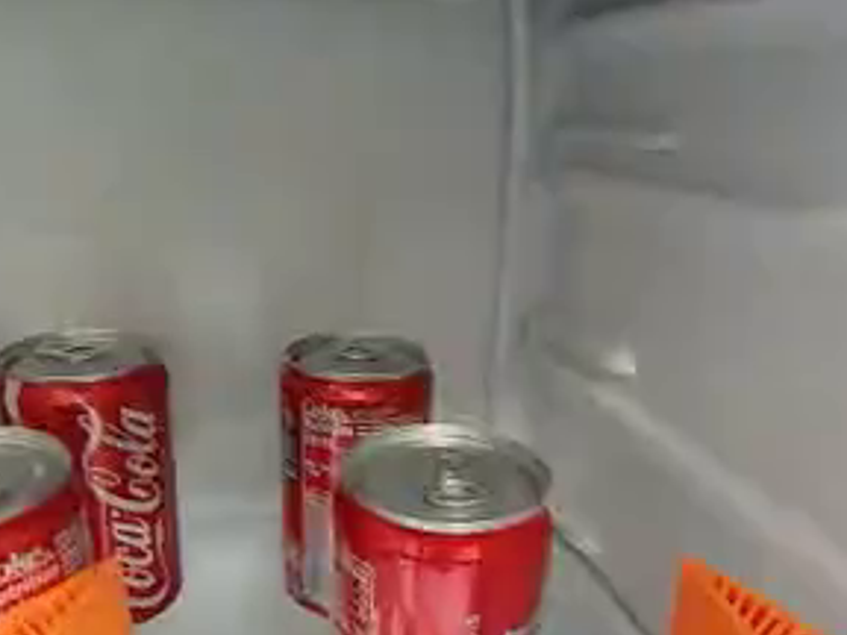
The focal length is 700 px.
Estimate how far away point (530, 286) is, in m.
0.346
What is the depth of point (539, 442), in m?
0.351
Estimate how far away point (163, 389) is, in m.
0.252
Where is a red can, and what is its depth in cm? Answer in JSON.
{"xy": [445, 527], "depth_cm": 15.8}
